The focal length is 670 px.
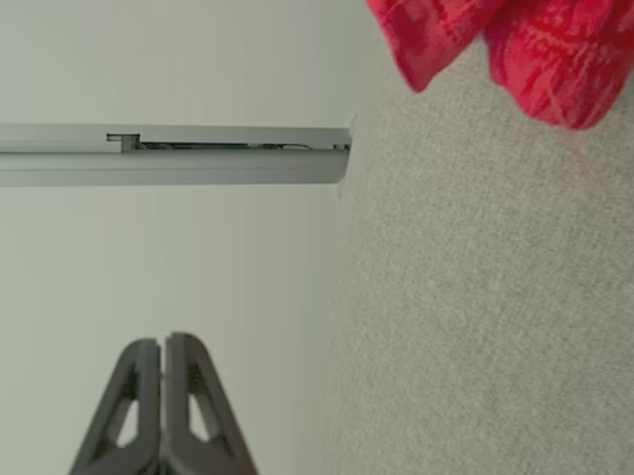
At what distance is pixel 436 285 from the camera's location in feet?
1.016

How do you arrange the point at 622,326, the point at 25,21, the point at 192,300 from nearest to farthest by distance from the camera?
1. the point at 622,326
2. the point at 25,21
3. the point at 192,300

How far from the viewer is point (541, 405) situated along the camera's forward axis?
0.230 metres

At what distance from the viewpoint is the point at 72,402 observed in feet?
2.607

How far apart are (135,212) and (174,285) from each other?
102mm

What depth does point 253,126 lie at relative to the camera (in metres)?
0.725

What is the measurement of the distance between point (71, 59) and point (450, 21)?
1.908 feet

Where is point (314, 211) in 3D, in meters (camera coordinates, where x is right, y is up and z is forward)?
(-0.007, 0.030, 0.778)

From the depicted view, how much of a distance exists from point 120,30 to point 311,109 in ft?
0.702

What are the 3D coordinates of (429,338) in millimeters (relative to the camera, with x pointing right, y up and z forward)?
(48, -45, 315)

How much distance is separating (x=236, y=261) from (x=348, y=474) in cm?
38.5

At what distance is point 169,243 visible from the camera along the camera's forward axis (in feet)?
2.469

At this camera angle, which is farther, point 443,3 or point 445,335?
point 445,335

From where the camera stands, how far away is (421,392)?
0.319m

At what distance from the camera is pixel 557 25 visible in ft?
0.513

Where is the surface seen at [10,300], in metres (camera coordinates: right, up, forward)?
(-0.359, -0.071, 0.729)

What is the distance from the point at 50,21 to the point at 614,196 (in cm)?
58.5

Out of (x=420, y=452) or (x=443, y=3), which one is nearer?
(x=443, y=3)

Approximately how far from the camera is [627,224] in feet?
0.661

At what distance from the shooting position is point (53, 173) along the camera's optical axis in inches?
27.11

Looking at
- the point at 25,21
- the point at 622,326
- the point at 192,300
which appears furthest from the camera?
the point at 192,300

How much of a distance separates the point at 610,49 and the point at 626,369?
0.288 feet

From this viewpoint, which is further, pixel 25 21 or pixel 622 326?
pixel 25 21
